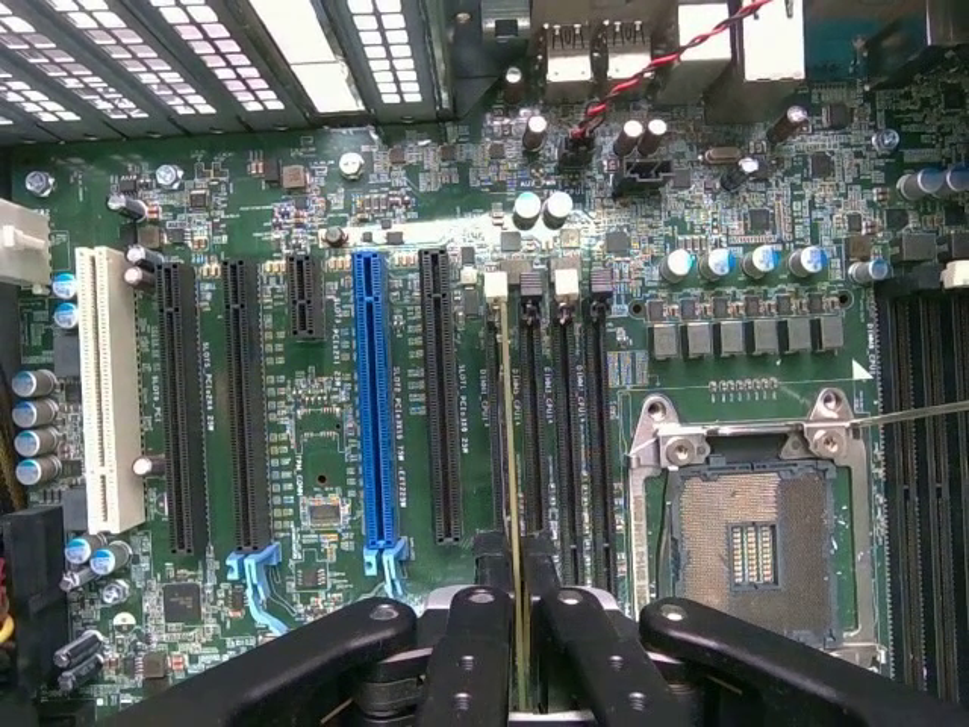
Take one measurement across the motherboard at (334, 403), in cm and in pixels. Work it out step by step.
Physical size ≈ 26.7 cm
Endpoints: (34, 419), (876, 375)
Apparent size = √((876 - 34)² + (419 - 375)²) = 843 px
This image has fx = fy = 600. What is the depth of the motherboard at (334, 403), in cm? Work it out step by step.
Depth = focal length × physical size / apparent size = 600 × 26.7 / 843 = 19.0 cm
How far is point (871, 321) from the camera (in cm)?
18.9
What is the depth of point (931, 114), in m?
0.191
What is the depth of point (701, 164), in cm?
19.0
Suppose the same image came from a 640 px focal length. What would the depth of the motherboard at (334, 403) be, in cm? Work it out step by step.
Depth = focal length × physical size / apparent size = 640 × 26.7 / 843 = 20.3 cm
